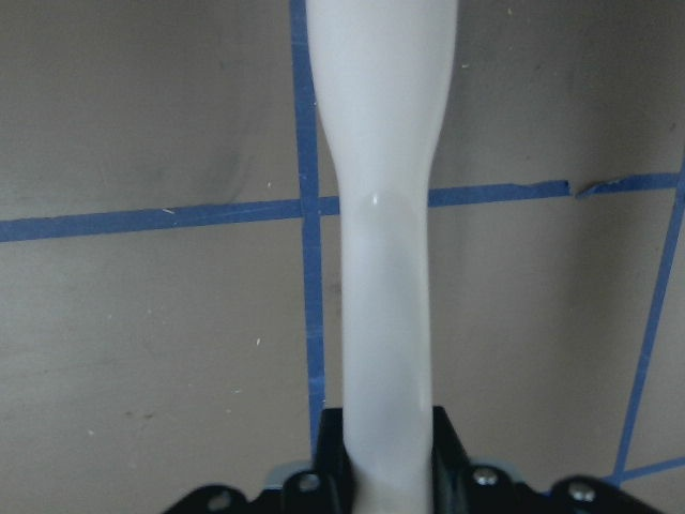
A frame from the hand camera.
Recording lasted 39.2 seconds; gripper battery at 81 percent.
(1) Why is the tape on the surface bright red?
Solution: It's blue, not red.
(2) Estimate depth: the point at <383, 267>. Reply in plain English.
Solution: The depth of the point at <383, 267> is 12.9 cm.
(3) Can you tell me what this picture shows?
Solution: A smooth white object, narrow in the middle and wider towards the top, is at a black gripper above a grey surface marked with crossing lines of blue tape.
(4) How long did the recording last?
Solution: 39.2 seconds
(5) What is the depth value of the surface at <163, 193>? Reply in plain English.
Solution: The range from the camera to the surface at <163, 193> is 23.1 cm.
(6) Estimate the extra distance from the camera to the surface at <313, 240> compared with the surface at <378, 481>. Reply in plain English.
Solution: Along the viewing axis, the surface at <313, 240> lies beyond the surface at <378, 481> by 13.1 cm.
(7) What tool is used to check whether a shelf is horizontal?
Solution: A spirit level
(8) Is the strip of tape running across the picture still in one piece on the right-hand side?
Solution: No, it is torn, with a small gap on the right.
